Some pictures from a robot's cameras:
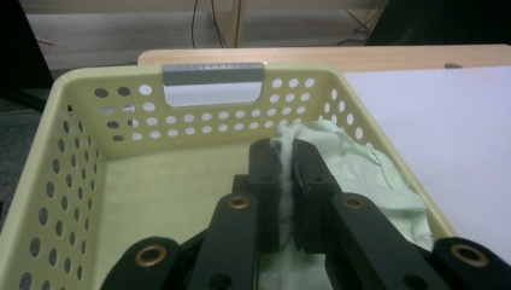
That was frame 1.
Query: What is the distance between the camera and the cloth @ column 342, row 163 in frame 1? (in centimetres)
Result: approx. 11.6 centimeters
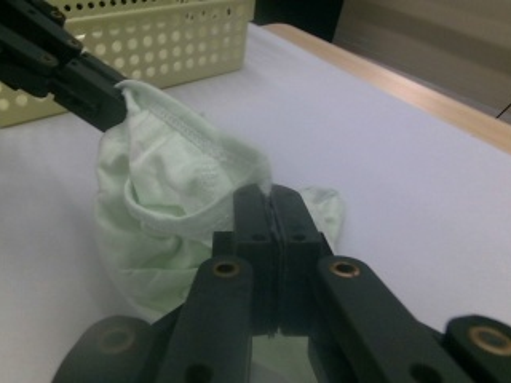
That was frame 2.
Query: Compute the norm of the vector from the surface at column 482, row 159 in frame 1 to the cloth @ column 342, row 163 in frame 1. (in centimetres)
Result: approx. 29.7 centimeters
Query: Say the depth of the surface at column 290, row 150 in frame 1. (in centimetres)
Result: approx. 9.8 centimeters
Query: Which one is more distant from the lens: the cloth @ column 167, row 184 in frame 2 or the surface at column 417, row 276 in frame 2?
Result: the surface at column 417, row 276 in frame 2
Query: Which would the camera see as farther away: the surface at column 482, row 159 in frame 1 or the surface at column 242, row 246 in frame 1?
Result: the surface at column 482, row 159 in frame 1
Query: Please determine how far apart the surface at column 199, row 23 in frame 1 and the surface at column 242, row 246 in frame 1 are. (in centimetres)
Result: approx. 154.3 centimeters
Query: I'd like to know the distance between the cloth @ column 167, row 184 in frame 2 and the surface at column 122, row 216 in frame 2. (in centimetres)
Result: approx. 2.7 centimeters
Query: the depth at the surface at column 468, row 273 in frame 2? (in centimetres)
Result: approx. 22.3 centimeters
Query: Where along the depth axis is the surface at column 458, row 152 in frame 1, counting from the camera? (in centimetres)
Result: approx. 30.7 centimeters
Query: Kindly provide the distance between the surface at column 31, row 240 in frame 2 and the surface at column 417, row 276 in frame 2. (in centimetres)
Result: approx. 24.2 centimeters
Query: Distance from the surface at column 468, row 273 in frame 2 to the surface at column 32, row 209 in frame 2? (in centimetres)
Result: approx. 28.9 centimeters
